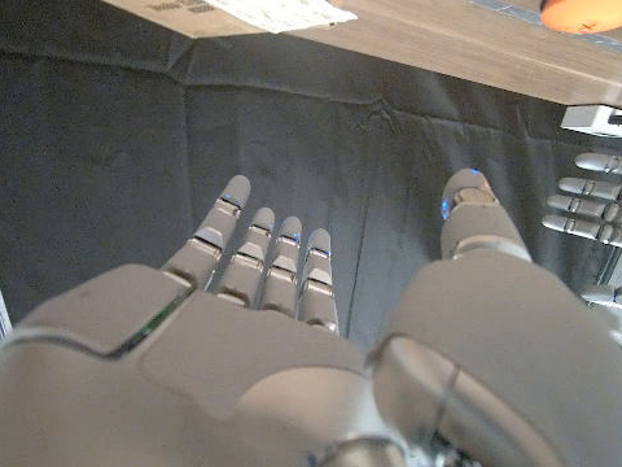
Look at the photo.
Check: point [404, 47] nearer than 200 mm to camera?
Answer: no
distance camera point [546, 247]
Use mm. Tell me briefly.
Answer: Approximately 869 mm.
Do you think point [506, 201] or point [163, 232] is closer to the camera? Tell me briefly.
Answer: Should be point [163, 232].
how far away is point [163, 143] from the camera in this shot
Use mm. Tell me briefly.
Answer: That's 532 mm.
Camera distance of point [301, 125], in mm? Tell me briefly.
Answer: The depth is 580 mm.
